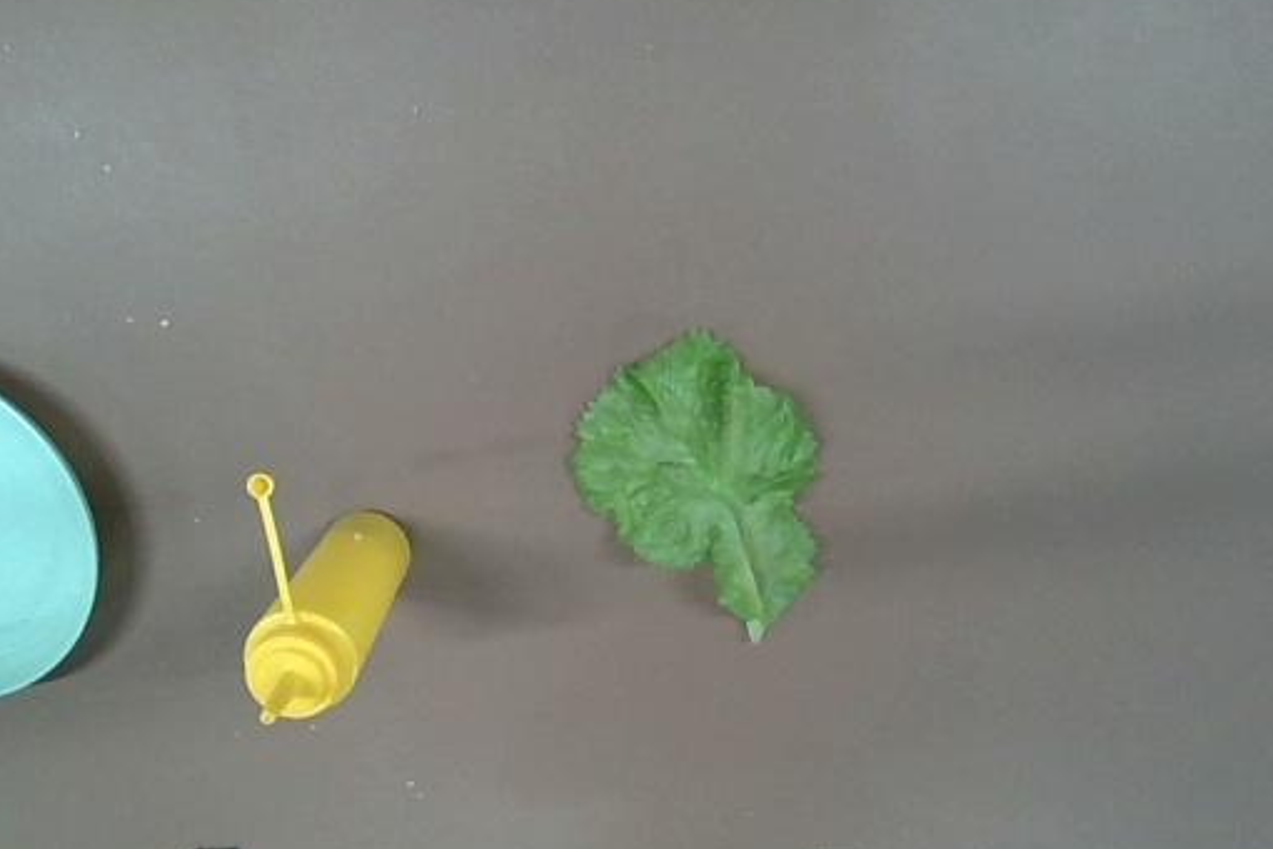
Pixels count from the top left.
The lettuce leaf near <697, 465> measures 15 cm across.
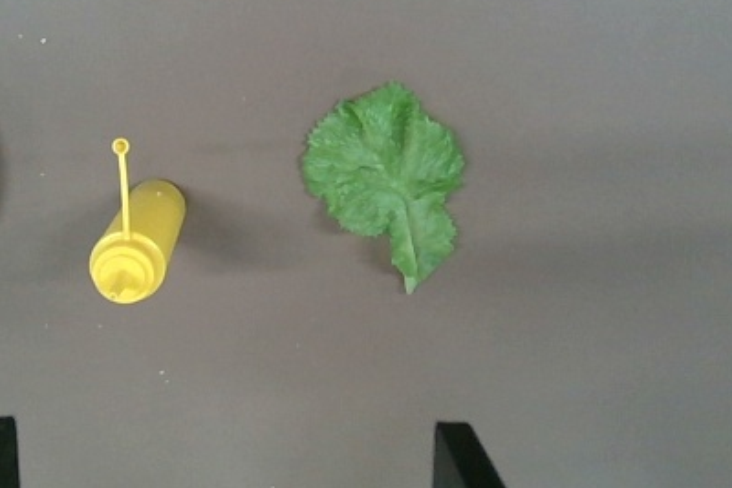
The crinkled green lettuce leaf near <385, 176> measures 14 cm across.
